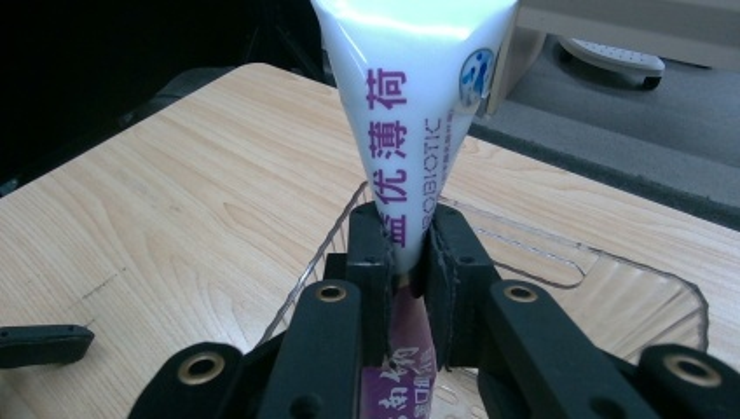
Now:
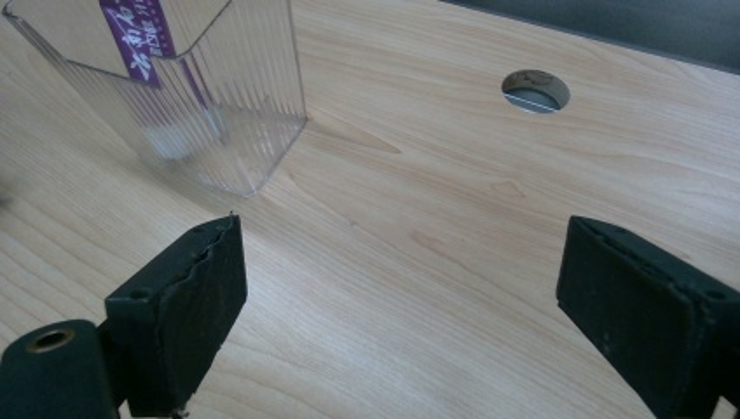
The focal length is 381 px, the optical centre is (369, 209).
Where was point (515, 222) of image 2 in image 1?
out of view
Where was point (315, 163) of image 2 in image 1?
out of view
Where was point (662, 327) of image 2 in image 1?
on the gripper
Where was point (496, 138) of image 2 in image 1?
out of view
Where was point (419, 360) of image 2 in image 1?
out of view
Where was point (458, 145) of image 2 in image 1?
out of view
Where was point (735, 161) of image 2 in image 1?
out of view
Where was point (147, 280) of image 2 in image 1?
on the gripper
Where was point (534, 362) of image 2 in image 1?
out of view
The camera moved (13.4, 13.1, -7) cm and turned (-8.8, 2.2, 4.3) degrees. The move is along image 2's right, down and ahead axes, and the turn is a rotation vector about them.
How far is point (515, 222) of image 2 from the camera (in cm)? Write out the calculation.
Same point in image 1: out of view, so can't triangulate
Depth by eye ≈ 22.6 cm
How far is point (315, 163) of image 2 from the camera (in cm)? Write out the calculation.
Same point in image 1: out of view, so can't triangulate
Depth by eye ≈ 25.7 cm
